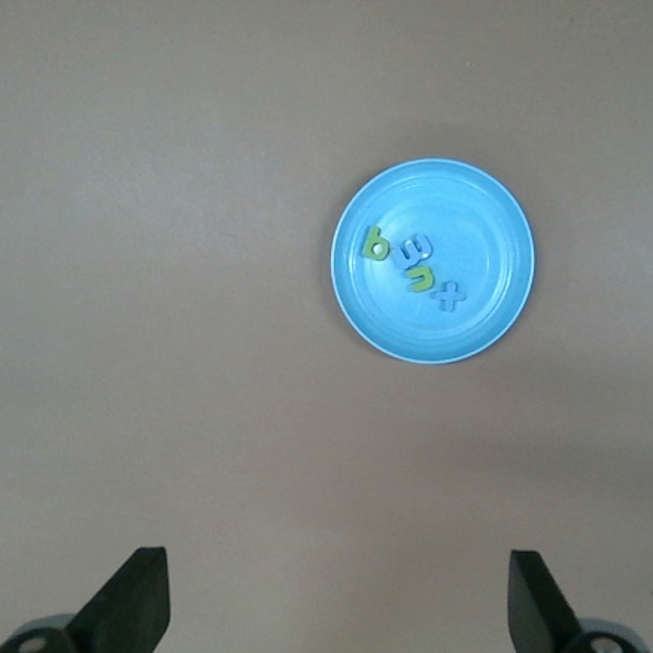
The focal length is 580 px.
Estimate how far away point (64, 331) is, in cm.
61.3
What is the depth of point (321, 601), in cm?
65.4
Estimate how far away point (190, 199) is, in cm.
58.9
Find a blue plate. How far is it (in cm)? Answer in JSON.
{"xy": [434, 254], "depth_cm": 58.5}
